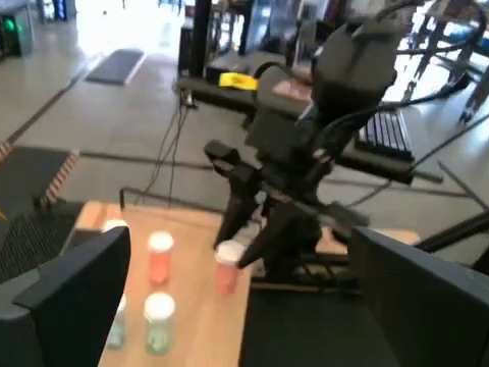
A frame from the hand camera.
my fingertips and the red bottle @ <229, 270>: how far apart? About 0.235m.
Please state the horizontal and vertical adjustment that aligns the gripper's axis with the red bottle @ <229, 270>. 0.012m to the right, 0.138m down.
